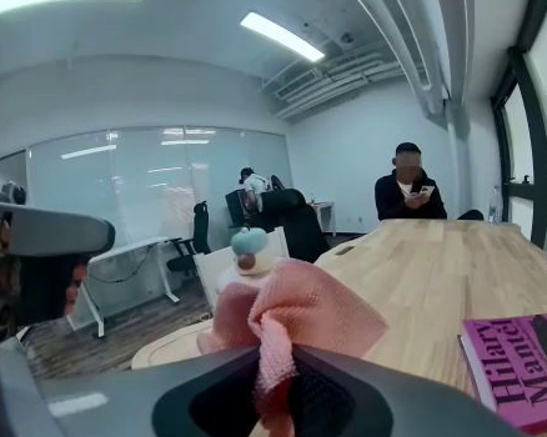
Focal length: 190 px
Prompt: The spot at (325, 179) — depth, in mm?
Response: 3838mm.

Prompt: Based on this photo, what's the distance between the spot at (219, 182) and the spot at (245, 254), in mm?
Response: 3170mm.

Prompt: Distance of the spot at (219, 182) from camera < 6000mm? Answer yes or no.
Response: Yes.

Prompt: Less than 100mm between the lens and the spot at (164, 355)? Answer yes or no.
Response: No.

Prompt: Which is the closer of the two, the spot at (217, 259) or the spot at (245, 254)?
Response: The spot at (245, 254).

